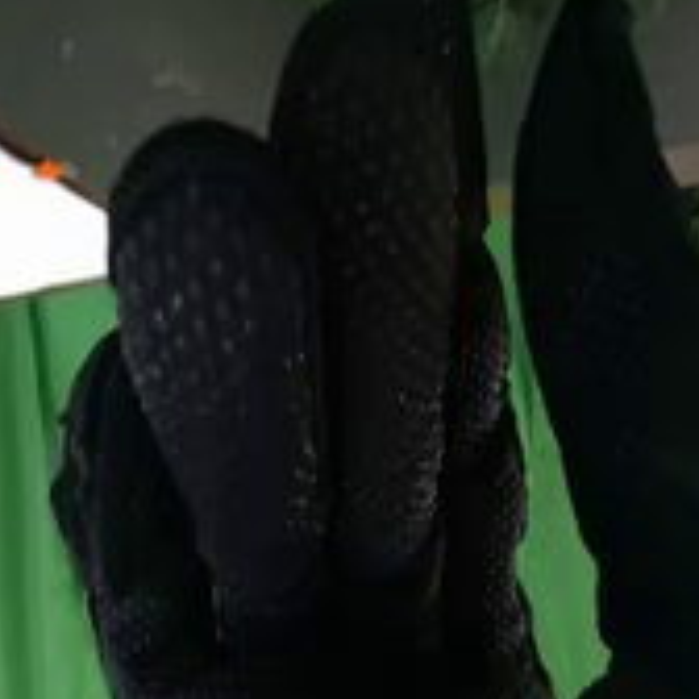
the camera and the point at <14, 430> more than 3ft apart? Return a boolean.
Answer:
True
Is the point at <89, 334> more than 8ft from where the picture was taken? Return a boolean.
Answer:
False
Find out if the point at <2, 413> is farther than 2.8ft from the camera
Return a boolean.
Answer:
True
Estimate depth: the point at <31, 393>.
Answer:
Depth: 4.0ft.
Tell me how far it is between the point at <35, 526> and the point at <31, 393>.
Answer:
Close to 0.7ft.
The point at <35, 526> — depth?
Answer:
It's about 4.1ft away.
